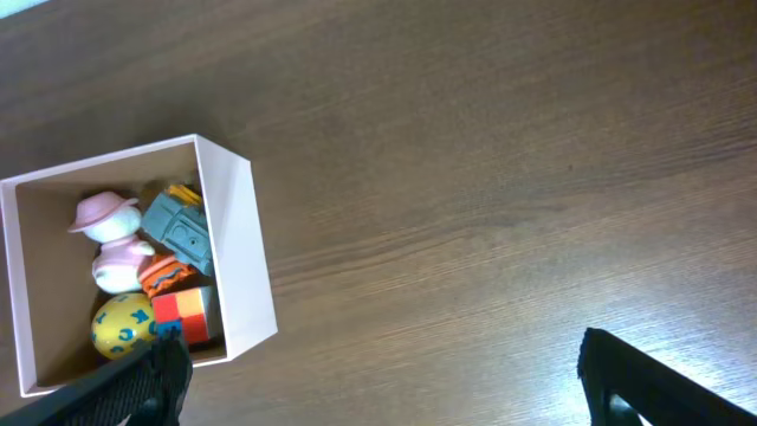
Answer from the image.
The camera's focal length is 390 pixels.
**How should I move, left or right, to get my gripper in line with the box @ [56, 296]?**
Compared with the jaws, the box @ [56, 296] is off to the left.

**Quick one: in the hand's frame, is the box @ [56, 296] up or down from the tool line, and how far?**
The gripper's vertical error to the box @ [56, 296], expressed in its own frame, is 15.1 centimeters down.

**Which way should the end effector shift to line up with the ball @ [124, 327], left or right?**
Relative to the gripper, the ball @ [124, 327] is on the left.

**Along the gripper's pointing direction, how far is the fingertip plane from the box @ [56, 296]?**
Measured along the approach axis, the fingertips are short of the box @ [56, 296] by 22.0 centimeters.

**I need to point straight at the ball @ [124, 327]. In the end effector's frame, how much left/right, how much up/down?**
The alignment correction needed for the ball @ [124, 327] in the gripper frame is 23.4 centimeters to the left and 17.3 centimeters down.

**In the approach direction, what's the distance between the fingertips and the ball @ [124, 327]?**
The approach-axis offset between the TCP and the ball @ [124, 327] is 20.3 centimeters.

